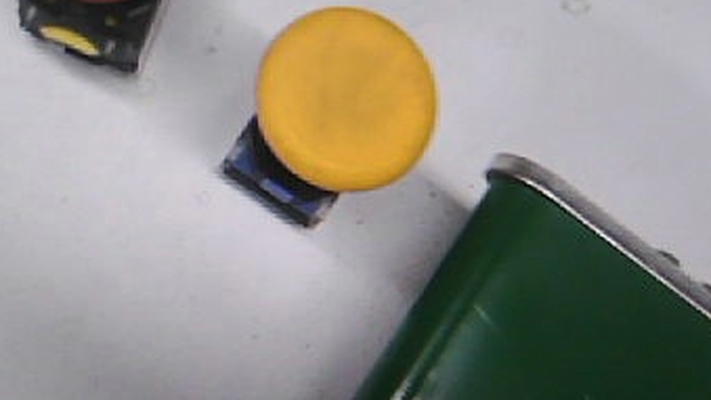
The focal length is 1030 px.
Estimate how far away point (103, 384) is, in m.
0.266
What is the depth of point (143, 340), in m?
0.268
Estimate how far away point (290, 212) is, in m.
0.263
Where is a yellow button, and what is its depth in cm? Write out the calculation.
Pixel: (345, 93)
Endpoints: (346, 7), (346, 189)
Span in pixels = 189 - 7 = 182 px
Actual span ~ 3.8 cm
Depth = focal length * actual span / span in pixels = 1030 * 3.8 / 182 = 21.5 cm
